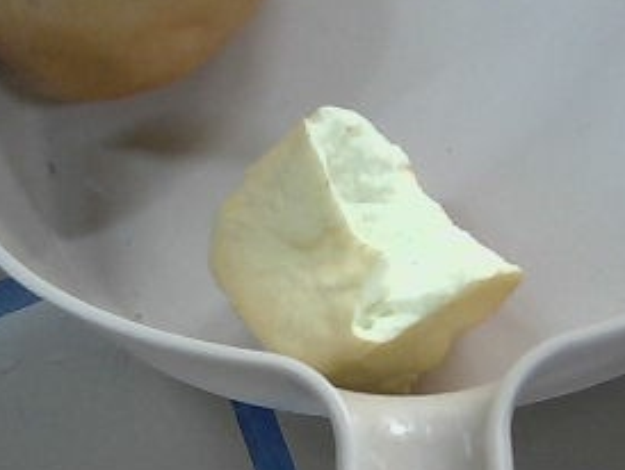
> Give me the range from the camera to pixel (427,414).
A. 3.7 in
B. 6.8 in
B
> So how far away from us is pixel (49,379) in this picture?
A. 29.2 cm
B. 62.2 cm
A
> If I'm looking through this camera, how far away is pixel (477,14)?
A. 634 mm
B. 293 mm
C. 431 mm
B
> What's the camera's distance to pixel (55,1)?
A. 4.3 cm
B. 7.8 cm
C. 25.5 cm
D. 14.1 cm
C
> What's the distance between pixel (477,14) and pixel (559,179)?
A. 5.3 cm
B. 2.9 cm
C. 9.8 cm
A
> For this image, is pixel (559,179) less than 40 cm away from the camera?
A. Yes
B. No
A
